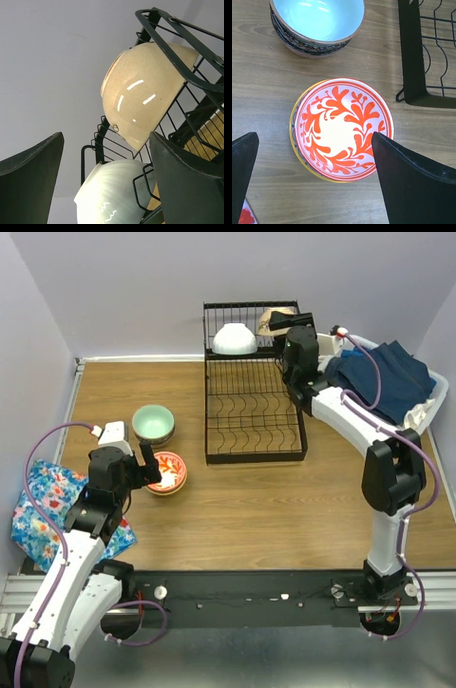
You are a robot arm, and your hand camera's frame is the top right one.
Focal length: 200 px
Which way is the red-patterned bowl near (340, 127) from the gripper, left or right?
right
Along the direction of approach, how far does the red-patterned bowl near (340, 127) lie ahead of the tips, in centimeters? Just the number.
7.6
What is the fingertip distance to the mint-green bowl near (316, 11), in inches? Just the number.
7.7
